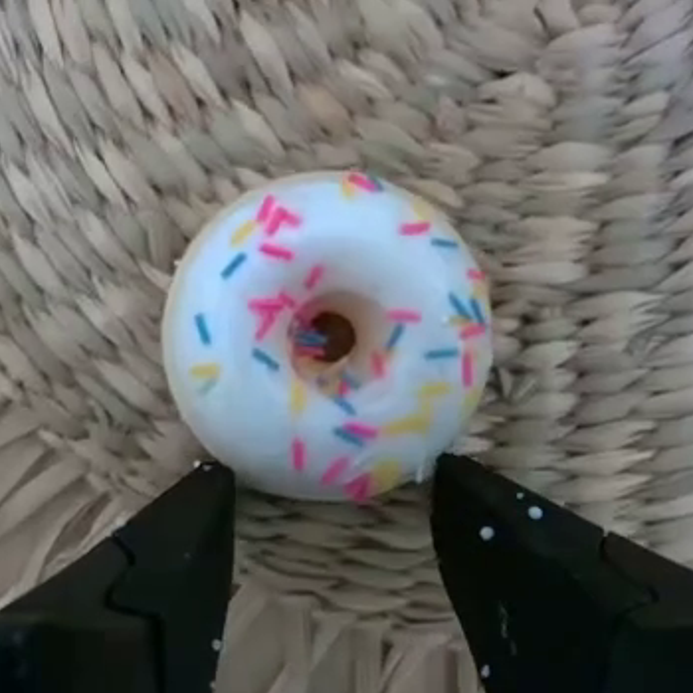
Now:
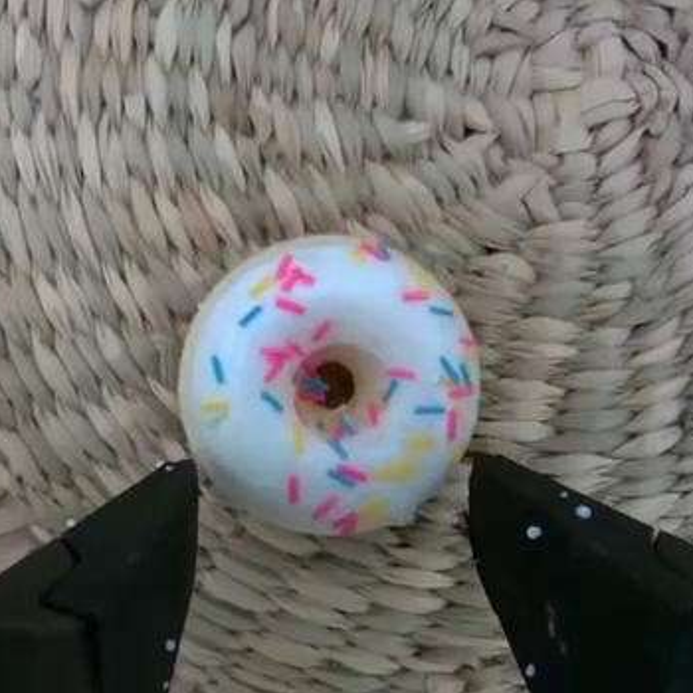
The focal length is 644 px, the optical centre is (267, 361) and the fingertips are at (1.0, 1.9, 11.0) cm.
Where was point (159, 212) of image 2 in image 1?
[129, 79]
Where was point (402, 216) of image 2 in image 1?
[399, 48]
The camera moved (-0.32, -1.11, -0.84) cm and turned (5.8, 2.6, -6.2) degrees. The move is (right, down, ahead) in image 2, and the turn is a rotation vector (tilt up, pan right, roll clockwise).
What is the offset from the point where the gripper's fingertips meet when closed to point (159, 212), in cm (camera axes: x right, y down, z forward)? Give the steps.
Same point in image 1: (129, 79)
Lens distortion: small
Corrected for the turn = (129, 79) rotated by (-5.8, -2.6, 6.2) degrees = (131, 137)
Parallax in y = 137 − 212 = -75 px
Pixels from centre = 137 − 361 = -224 px
Depth = (focal length × move down − pixels from centre × move ahead) ÷ parallax = (644 × (-1.11) − (-224) × (-0.84)) ÷ (-75) = (-714.84 − 188.16) ÷ (-75) = -903 ÷ (-75) = 12.0 cm
Right of the camera = (x − centre x) × depth ÷ focal length = (159 − 267) × 12.0 ÷ 644 = -2.0 cm
Down from the camera = (y − centre y) × depth ÷ focal length = (212 − 361) × 12.0 ÷ 644 = -2.8 cm
From the fingertips = (right, down, depth) − fingertips = (-2.0, -2.8, 12.0) − (1.0, 1.9, 11.0) = (-3.0, -4.7, 1.0) cm
Between the fingers? no
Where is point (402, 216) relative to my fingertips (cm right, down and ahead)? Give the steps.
Same point in image 1: (399, 48)
Lens distortion: small
Corrected for the turn = (399, 48) rotated by (-5.8, -2.6, 6.2) degrees = (392, 141)
Parallax in y = 141 − 216 = -75 px
Pixels from centre = 141 − 361 = -220 px
Depth = (focal length × move down − pixels from centre × move ahead) ÷ parallax = (644 × (-1.11) − (-220) × (-0.84)) ÷ (-75) = (-714.84 − 184.8) ÷ (-75) = -899.64 ÷ (-75) = 12.0 cm
Right of the camera = (x − centre x) × depth ÷ focal length = (402 − 267) × 12.0 ÷ 644 = 2.5 cm
Down from the camera = (y − centre y) × depth ÷ focal length = (216 − 361) × 12.0 ÷ 644 = -2.7 cm
From the fingertips = (right, down, depth) − fingertips = (2.5, -2.7, 12.0) − (1.0, 1.9, 11.0) = (1.5, -4.6, 1.0) cm
Between the fingers? no
